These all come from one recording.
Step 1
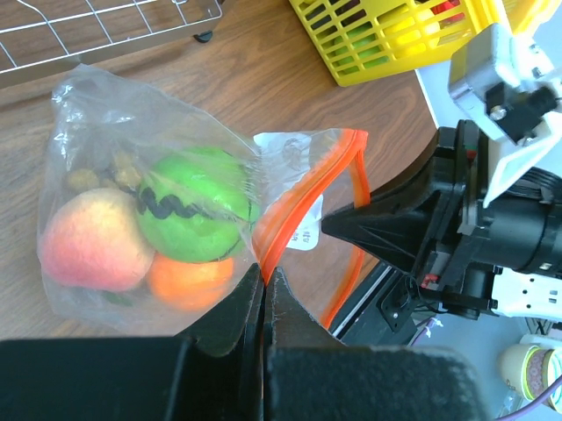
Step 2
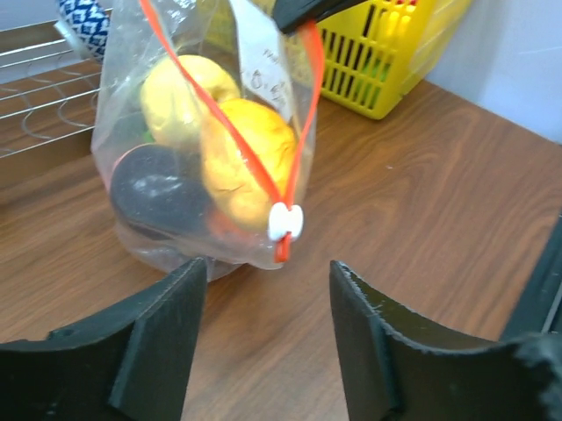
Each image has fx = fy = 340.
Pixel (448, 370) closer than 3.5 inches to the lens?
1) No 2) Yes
2)
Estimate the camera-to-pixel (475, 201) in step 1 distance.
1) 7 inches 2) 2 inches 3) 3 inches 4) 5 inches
1)
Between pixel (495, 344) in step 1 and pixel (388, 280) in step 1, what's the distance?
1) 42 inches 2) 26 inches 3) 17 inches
3)
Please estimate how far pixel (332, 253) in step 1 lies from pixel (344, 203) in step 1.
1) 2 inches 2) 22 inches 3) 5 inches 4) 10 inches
4)
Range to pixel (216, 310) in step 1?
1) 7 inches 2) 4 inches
2)
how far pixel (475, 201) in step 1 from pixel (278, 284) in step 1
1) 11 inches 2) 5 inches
2)
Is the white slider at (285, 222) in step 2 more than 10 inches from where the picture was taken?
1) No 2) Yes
1)
